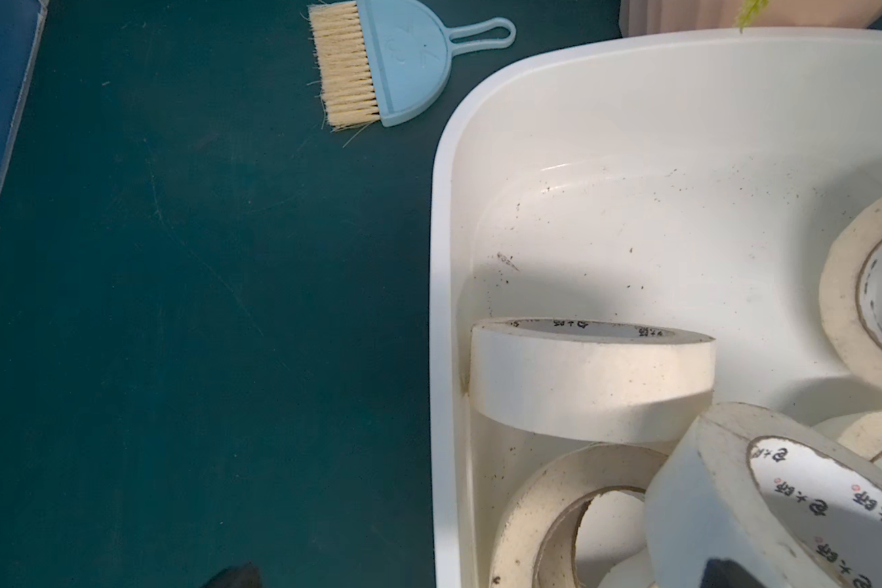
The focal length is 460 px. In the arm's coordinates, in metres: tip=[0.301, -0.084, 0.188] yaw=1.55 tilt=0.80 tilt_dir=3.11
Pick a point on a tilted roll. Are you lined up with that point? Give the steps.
Tilted roll: at (720, 505)
Going straight down, the gripper lands at: (483, 498)
Error right in the image ≈ 0.065 m
Error up in the image ≈ 0.005 m
Image right, in the arm's axes = (cos(yaw), sin(yaw)) = (cos(1.55), sin(1.55)) = (0.021, 1.000)
Image up, in the arm's axes = (-sin(yaw), cos(yaw)) = (-1.000, 0.021)
Move = error right × image right + error up × image up = 0.065 × (0.021, 1.000) + 0.005 × (-1.000, 0.021) = (-0.004, 0.065) m
Target = tip + move = (0.301, -0.084) + (-0.004, 0.065) = (0.297, -0.019) m
Length of the move = √((-0.004)² + 0.065²) = 0.065 m
Lined up (within 0.02 m)? 0.065 ≥ 0.02, so no
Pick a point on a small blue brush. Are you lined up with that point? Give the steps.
Small blue brush: at (383, 55)
Going straight down, the gripper lands at: (483, 498)
Error right in the image ≈ -0.074 m
Error up in the image ≈ 0.292 m
Image right, in the arm's axes = (cos(yaw), sin(yaw)) = (cos(1.55), sin(1.55)) = (0.021, 1.000)
Image up, in the arm's axes = (-sin(yaw), cos(yaw)) = (-1.000, 0.021)
Move = error right × image right + error up × image up = -0.074 × (0.021, 1.000) + 0.292 × (-1.000, 0.021) = (-0.294, -0.068) m
Target = tip + move = (0.301, -0.084) + (-0.294, -0.068) = (0.007, -0.152) m
Length of the move = √((-0.294)² + (-0.068)²) = 0.302 m
Lined up (within 0.02 m)? 0.302 ≥ 0.02, so no
